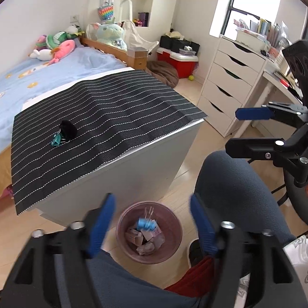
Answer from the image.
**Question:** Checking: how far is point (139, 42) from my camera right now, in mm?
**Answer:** 1120 millimetres

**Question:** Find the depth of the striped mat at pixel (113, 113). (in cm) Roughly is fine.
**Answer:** 28 centimetres

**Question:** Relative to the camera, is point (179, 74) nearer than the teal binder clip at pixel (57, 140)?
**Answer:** No

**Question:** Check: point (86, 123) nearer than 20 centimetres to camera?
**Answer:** No

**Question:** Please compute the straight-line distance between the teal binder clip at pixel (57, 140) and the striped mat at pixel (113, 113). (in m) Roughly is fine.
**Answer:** 0.12 metres

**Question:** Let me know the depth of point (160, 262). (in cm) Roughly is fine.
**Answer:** 35 centimetres

